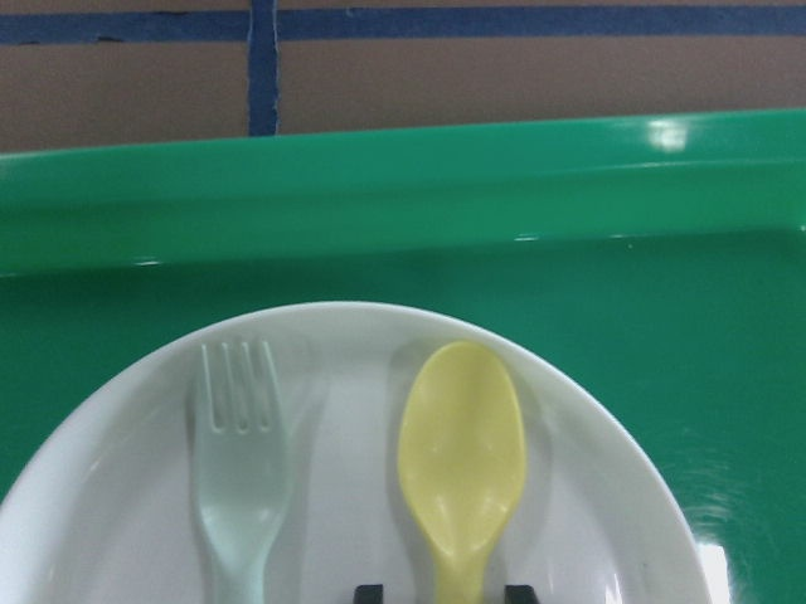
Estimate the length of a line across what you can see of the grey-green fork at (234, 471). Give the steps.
Physical size: about 2.6 cm
Opposite edges: (192, 471), (291, 471)
Size in pixels = 291 - 192 = 99 px
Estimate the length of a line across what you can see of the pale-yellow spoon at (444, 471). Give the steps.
Physical size: about 3.4 cm
Opposite edges: (397, 471), (525, 471)
Size in pixels = 525 - 397 = 128 px
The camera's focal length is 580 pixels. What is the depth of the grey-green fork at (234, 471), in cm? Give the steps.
Depth = focal length * physical size / size in pixels = 580 * 2.6 / 99 = 15.2 cm
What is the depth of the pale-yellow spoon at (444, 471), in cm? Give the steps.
Depth = focal length * physical size / size in pixels = 580 * 3.4 / 128 = 15.4 cm
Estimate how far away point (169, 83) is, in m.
0.18
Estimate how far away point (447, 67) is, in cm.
18.2
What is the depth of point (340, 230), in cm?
16.5
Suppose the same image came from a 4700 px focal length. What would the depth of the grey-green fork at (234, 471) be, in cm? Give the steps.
Depth = focal length * physical size / size in pixels = 4700 * 2.6 / 99 = 123.4 cm
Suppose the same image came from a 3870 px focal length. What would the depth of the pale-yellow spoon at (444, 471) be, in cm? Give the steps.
Depth = focal length * physical size / size in pixels = 3870 * 3.4 / 128 = 102.8 cm
